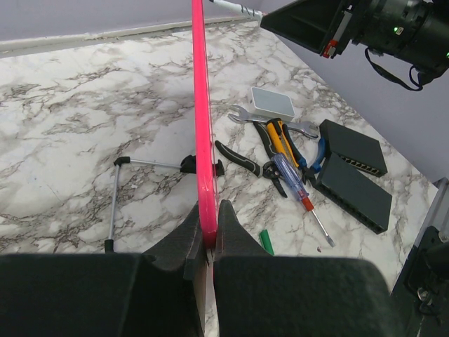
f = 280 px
The small white box at pixel column 267, row 103 — depth in centimeters? Just the number.
59.8
how long is the thing, the small white box at pixel column 267, row 103
[centimeters] Just the number.
10.7
I want to know how far the green marker at pixel column 265, row 239 is from the camera. [centimeters] Just the number.
43.0
